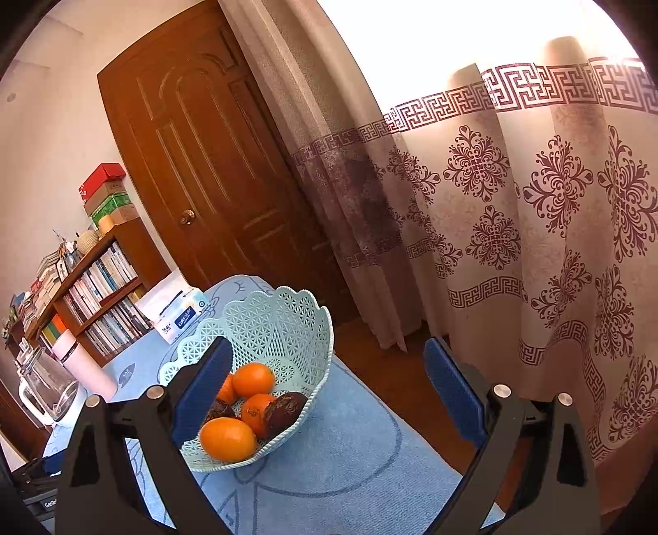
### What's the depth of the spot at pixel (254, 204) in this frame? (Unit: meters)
1.136

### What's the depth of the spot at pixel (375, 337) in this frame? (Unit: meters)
1.146

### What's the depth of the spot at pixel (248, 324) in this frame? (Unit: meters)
0.293

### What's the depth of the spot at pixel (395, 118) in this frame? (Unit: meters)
0.381

